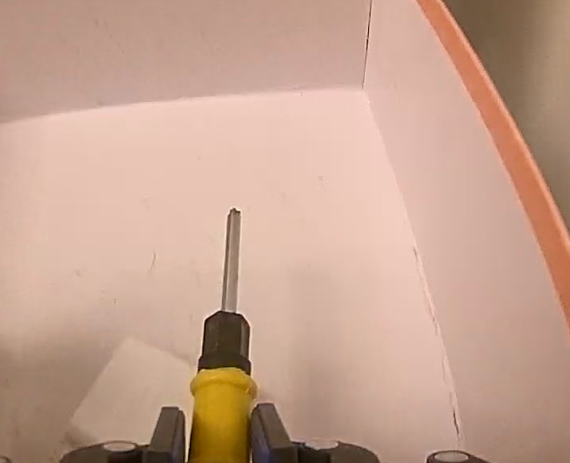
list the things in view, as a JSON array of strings ["yellow and black screwdriver", "dark gripper jaws", "pale container with orange rim", "pale angular patch at lower left"]
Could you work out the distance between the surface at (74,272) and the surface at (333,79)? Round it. 19 cm.
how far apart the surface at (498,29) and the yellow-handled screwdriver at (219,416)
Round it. 48 cm.
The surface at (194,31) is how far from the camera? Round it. 32 cm.
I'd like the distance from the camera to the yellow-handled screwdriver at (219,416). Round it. 13 cm.
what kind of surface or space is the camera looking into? The inside of a pale, pinkish-white box or tray with scuffed walls and an orange rim.
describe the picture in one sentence A screwdriver with a yellow and black handle sits between dark gripper jaws, its metal shaft pointing away from the camera inside a pale container with an orange edge.
